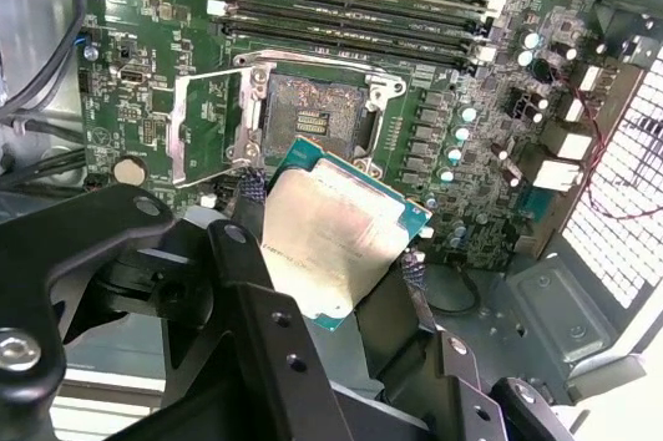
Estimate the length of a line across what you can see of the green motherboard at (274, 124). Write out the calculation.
Real size ≈ 28.5 cm
Endpoints: (85, 124), (542, 124)
Size in pixels = 542 − 85 = 457 px
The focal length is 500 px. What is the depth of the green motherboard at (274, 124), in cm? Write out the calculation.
Distance = focal length × real size / size in pixels = 500 × 28.5 / 457 = 31.2 cm
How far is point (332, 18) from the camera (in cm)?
27.0
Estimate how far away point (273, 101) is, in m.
0.297
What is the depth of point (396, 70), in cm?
28.7
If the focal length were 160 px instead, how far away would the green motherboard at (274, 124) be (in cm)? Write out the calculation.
Distance = focal length × real size / size in pixels = 160 × 28.5 / 457 = 10.0 cm
